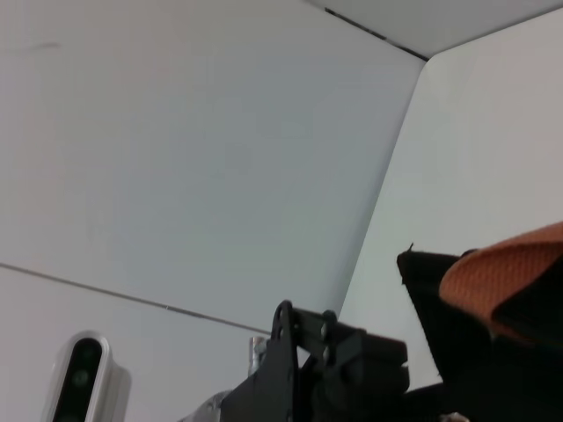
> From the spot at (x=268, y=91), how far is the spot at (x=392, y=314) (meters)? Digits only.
0.292
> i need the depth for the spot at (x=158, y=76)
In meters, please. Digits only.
0.591
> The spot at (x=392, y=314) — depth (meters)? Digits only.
0.565
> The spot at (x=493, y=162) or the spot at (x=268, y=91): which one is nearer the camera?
spot at (x=493, y=162)
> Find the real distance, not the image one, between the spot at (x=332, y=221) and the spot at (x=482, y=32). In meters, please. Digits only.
0.273
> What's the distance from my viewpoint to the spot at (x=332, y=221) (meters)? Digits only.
0.674
